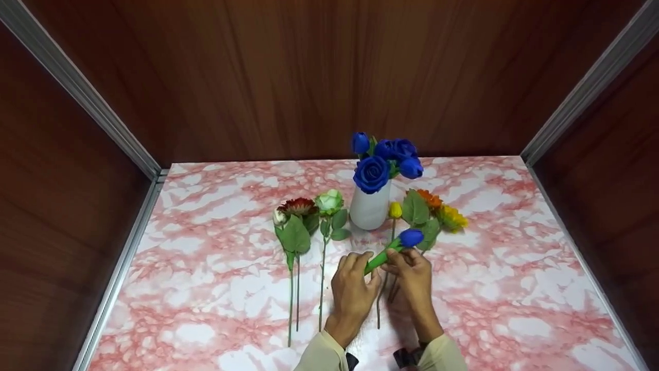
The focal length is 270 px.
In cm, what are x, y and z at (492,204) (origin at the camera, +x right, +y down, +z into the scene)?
(46.4, 4.6, 74.6)

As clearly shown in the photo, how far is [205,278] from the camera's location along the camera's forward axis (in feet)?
2.154

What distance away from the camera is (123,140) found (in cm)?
74.2

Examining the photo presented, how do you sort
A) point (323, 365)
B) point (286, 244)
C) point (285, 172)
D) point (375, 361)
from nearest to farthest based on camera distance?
point (323, 365) < point (375, 361) < point (286, 244) < point (285, 172)

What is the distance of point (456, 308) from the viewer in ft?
1.964

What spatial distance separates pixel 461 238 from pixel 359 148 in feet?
1.334

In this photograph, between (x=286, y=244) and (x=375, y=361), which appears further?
(x=286, y=244)

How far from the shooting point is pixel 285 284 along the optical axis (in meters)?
0.640

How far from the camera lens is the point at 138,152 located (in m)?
0.791

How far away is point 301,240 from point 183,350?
0.335m

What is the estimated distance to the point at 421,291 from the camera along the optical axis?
0.460m

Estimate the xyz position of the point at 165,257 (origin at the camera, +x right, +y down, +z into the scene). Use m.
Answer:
(-0.403, 0.177, 0.689)

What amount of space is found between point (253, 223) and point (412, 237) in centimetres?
42.1

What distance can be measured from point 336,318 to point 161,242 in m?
0.521

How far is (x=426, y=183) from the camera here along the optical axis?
31.21 inches

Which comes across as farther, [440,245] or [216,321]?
[440,245]

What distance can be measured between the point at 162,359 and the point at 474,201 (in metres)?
0.841

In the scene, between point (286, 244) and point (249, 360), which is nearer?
point (249, 360)

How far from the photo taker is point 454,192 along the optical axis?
77.2cm

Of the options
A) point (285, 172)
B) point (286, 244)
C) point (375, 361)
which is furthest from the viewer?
point (285, 172)

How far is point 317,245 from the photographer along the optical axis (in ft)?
2.272

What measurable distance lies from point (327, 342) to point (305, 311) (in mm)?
167

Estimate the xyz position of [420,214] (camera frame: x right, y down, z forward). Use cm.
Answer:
(24.7, 6.8, 69.6)
